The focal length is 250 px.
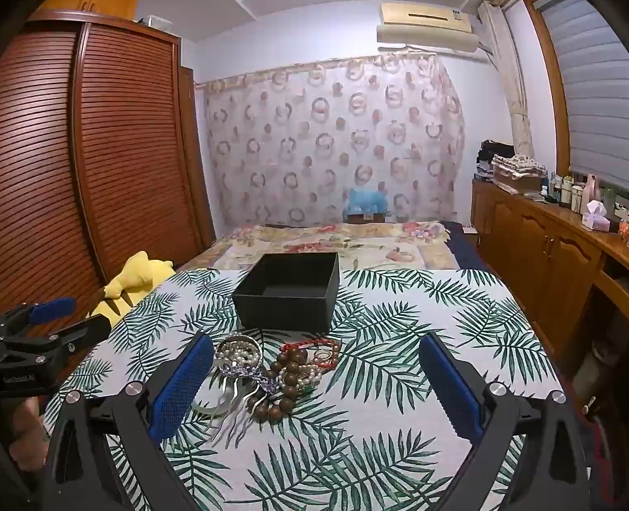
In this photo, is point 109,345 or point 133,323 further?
point 133,323

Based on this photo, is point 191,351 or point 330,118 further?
point 330,118

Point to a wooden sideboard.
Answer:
[564,251]

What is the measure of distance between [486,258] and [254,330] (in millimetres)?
1999

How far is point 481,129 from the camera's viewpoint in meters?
1.643

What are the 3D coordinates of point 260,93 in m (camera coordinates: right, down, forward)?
(-0.480, -1.446, 1.887)

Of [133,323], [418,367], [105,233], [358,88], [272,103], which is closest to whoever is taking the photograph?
[418,367]

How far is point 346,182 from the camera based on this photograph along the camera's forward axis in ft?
6.925

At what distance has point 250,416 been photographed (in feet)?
0.671

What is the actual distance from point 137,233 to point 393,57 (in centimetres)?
222.9

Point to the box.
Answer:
[291,292]

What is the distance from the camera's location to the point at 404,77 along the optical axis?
5.340 feet

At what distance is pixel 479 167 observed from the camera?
68.96 inches

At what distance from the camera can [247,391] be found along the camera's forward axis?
0.760 ft

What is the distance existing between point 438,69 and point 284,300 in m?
2.305

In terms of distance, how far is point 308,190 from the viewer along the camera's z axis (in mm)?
2179

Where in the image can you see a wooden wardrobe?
(92, 152)

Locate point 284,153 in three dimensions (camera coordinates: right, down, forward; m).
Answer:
(-0.260, -0.896, 2.079)

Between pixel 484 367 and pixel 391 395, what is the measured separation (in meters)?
0.117

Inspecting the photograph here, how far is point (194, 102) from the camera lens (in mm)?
1924
